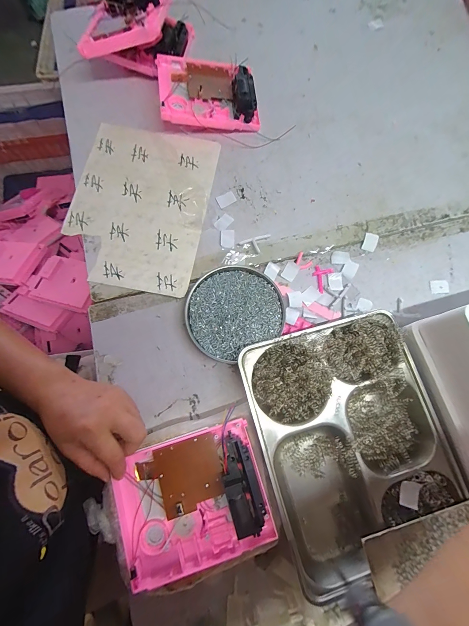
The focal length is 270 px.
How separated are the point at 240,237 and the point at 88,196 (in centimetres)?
25.1

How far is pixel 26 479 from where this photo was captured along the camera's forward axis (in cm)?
23.7

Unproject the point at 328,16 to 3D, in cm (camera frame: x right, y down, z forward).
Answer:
(18.7, -58.5, 53.3)

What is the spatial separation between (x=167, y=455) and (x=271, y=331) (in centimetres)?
19.9

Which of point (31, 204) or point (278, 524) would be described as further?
point (31, 204)

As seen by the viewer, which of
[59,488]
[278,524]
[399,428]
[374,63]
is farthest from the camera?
[374,63]

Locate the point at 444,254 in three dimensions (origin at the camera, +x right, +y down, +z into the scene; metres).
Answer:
(0.328, -0.091, 0.422)

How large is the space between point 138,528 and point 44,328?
21.34 inches

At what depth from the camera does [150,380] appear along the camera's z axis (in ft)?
1.232

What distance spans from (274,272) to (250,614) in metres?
0.429

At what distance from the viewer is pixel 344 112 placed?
0.485 meters

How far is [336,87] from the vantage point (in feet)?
1.637

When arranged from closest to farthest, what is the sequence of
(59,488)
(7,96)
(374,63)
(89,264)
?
1. (59,488)
2. (89,264)
3. (374,63)
4. (7,96)

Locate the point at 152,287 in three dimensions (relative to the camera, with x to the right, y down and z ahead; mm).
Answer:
(-119, -37, 394)

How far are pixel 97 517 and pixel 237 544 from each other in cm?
16.2

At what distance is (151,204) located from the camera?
0.427 metres

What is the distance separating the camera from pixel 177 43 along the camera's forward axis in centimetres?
47.6

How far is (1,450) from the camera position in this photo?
0.235 metres

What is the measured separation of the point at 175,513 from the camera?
11.84 inches

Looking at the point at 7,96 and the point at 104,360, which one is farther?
the point at 7,96

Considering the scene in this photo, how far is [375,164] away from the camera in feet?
1.491

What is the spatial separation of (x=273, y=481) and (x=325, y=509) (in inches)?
3.40

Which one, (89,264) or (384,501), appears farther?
(89,264)
